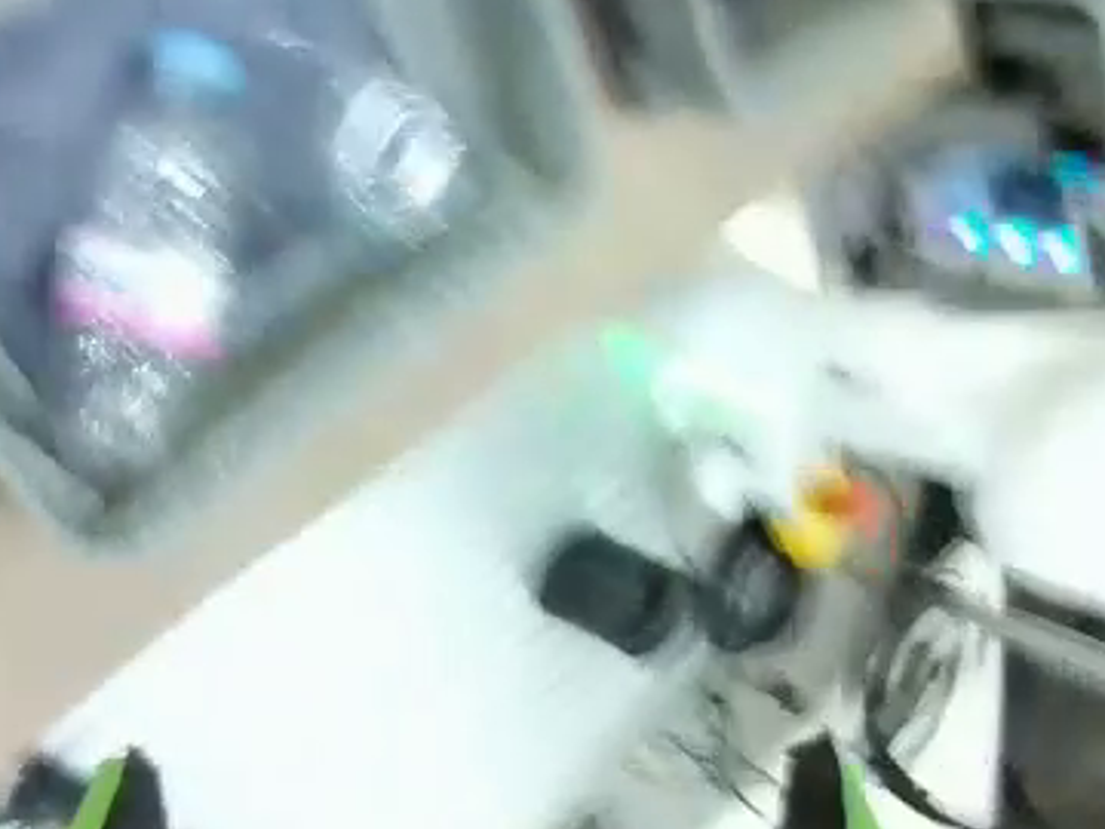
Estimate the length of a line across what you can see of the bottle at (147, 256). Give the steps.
Real span: about 18.5 cm
Endpoints: (119, 485), (175, 31)
Span in the image = sqrt((175 - 119)^2 + (485 - 31)^2) = 457 px
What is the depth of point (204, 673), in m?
0.702
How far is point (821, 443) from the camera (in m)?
0.785
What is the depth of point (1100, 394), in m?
0.575
